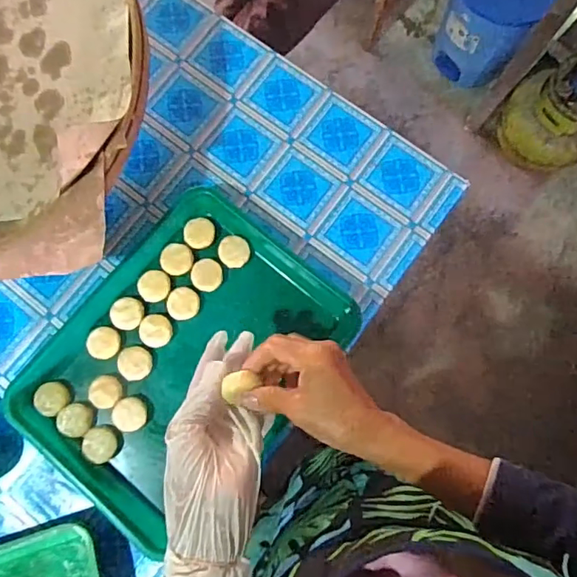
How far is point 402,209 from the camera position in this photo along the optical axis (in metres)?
0.676

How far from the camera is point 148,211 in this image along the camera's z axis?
2.218 ft

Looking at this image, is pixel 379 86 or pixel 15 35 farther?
pixel 379 86

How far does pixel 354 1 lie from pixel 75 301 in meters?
1.275

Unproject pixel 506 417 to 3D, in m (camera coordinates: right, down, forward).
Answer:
(0.550, 0.324, 1.336)

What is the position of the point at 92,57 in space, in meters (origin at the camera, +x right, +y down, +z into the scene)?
(-0.217, -0.256, 0.554)

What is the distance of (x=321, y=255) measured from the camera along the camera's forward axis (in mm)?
663

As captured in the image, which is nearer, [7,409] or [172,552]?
[172,552]

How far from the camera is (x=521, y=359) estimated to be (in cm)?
135.4

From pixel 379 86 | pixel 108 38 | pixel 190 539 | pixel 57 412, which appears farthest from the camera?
pixel 379 86

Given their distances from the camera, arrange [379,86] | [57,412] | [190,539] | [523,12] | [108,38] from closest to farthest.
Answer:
[190,539], [108,38], [57,412], [523,12], [379,86]

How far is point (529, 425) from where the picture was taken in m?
1.320

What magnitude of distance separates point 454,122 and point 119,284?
1.159 m

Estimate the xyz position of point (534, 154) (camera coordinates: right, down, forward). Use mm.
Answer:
(636, -349, 1341)

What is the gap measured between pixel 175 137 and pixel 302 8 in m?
0.590

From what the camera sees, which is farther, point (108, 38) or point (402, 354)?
point (402, 354)

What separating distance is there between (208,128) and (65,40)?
204 millimetres

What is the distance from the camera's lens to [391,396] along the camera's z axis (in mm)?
1349

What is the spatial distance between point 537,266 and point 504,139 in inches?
13.86

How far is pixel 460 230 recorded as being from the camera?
4.569 ft

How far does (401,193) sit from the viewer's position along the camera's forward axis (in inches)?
26.89

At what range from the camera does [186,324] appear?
64.2 cm

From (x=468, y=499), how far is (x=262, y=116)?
0.522m
